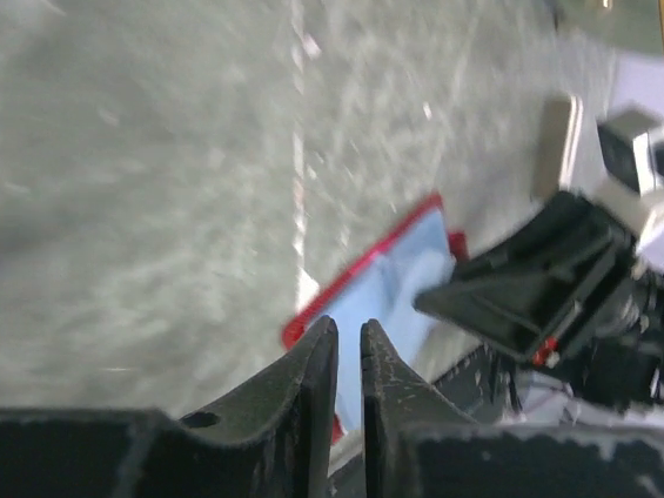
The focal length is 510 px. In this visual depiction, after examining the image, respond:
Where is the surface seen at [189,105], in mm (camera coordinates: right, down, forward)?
(-56, -57, 206)

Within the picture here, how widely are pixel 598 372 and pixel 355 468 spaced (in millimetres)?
297

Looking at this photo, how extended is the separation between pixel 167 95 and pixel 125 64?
0.019 metres

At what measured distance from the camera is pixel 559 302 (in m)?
0.297

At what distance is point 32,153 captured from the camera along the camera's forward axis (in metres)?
0.168

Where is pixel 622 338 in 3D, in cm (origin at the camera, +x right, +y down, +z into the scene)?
(19.4, 6.0, 32.2)

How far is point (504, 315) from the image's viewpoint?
307 mm

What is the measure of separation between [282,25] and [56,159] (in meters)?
0.113

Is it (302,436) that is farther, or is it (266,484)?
(302,436)

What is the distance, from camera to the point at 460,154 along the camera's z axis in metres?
0.380

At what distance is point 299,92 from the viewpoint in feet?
0.810

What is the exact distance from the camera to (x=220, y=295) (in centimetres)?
23.8

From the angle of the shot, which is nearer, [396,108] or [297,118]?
[297,118]

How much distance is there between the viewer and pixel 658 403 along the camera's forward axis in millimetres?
459

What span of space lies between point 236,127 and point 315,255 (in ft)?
0.284

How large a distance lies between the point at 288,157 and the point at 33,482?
226 millimetres

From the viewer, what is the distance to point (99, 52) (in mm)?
177

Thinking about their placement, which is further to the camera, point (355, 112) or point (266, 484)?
point (355, 112)

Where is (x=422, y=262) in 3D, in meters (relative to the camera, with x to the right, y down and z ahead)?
(0.064, 0.010, 0.352)

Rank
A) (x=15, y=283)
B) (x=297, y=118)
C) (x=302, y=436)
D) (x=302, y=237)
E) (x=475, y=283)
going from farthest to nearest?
(x=475, y=283) > (x=302, y=237) > (x=297, y=118) > (x=15, y=283) > (x=302, y=436)

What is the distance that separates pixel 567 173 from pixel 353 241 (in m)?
0.303

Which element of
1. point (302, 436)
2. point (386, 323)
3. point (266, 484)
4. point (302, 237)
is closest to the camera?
point (266, 484)

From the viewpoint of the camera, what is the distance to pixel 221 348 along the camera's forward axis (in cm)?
24.6
